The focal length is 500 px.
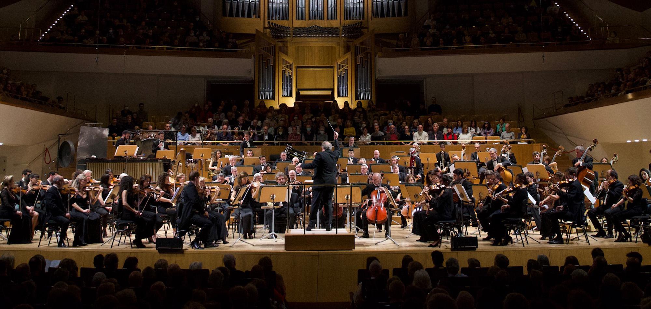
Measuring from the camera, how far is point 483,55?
1557 centimetres

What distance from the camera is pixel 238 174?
336 inches

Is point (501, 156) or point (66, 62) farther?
point (66, 62)

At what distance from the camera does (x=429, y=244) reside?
693 centimetres

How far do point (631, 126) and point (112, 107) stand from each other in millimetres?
14906

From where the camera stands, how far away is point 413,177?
9336mm

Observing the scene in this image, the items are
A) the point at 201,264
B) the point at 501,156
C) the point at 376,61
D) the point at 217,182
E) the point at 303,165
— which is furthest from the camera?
the point at 376,61

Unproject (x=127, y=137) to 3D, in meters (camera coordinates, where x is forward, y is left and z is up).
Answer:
(11.57, 4.59, 0.40)

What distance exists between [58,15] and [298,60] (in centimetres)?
802

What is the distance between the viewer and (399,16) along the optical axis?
57.6 ft

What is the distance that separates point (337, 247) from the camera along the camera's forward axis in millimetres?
6461

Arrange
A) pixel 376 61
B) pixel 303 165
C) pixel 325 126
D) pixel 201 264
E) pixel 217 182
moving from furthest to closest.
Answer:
pixel 376 61, pixel 325 126, pixel 217 182, pixel 303 165, pixel 201 264

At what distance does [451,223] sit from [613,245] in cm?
223

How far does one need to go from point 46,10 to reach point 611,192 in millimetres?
16627

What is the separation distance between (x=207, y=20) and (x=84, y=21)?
389 centimetres

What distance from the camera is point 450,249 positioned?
6.58 m

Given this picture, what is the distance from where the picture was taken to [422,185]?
8.74m

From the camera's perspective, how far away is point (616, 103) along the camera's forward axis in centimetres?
1177

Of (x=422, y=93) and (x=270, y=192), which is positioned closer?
(x=270, y=192)

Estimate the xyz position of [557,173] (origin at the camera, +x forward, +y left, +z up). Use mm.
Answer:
(7375, -3421, -286)

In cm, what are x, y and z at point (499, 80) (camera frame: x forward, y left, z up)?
(1655, -576, 245)

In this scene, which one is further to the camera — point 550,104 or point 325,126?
point 550,104

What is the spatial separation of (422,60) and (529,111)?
3.95m
